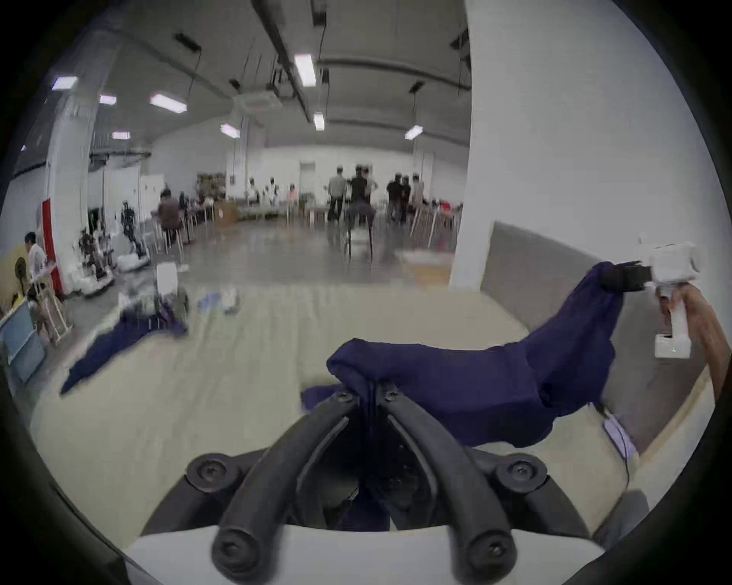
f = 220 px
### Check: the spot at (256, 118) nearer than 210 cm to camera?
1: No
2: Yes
1

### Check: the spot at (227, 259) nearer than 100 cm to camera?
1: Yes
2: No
2

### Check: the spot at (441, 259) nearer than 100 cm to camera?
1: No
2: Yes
1

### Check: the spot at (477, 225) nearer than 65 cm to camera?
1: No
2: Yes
1

